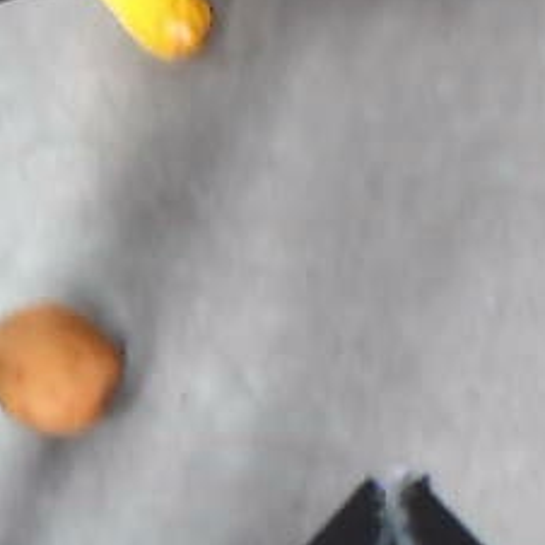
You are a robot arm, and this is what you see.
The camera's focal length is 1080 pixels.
1. Hey, how wide's the potato? Measure in centimetres. Digits only.
7.8
